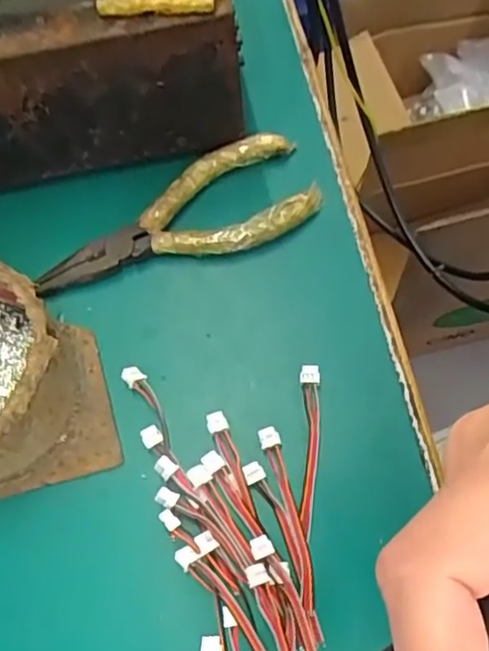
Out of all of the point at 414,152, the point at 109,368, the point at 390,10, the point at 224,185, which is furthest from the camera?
the point at 390,10

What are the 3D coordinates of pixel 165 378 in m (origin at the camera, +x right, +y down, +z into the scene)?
(-0.034, 0.024, 0.270)

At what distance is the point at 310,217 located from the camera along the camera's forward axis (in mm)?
297

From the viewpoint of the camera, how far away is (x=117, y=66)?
26.3 centimetres

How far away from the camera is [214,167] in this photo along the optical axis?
305 mm

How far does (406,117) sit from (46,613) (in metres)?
0.810

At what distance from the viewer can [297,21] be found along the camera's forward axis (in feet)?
1.136

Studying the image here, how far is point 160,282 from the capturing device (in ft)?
0.954

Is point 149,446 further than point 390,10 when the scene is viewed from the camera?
No

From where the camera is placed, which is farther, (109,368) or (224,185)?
(224,185)

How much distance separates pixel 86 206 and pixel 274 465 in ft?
0.521

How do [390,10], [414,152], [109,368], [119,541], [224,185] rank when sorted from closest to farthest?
[119,541] < [109,368] < [224,185] < [414,152] < [390,10]

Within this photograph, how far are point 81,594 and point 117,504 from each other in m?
0.038

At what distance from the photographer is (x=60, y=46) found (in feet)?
0.827

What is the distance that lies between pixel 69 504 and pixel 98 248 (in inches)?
4.39

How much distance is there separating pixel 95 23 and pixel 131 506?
17.7cm

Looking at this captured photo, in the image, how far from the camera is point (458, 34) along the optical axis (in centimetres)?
91.7

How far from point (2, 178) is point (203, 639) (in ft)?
0.715

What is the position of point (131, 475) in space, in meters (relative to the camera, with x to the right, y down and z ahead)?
(-0.046, 0.062, 0.252)

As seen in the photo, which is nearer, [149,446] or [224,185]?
[149,446]

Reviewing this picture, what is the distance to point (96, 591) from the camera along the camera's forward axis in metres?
0.236

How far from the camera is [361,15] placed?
0.864m

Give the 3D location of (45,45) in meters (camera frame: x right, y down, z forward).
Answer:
(-0.071, -0.096, 0.253)
